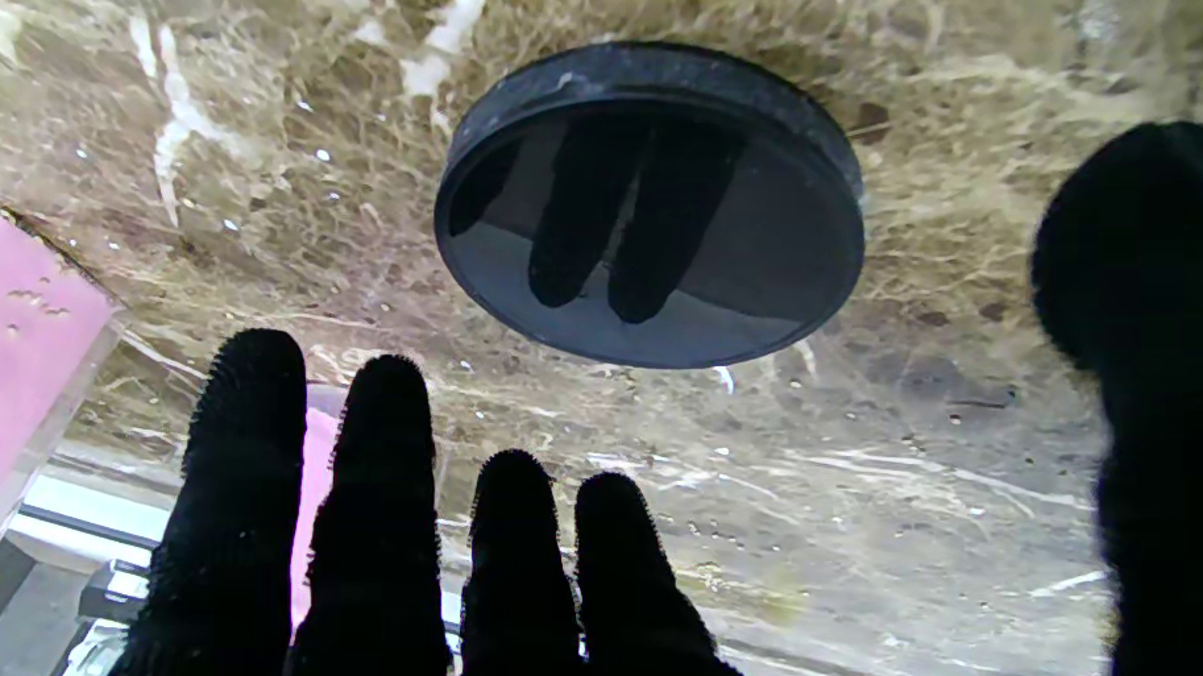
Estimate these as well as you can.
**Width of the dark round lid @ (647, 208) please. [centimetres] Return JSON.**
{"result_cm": 8.2}

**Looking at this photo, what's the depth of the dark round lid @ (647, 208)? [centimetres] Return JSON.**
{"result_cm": 14.0}

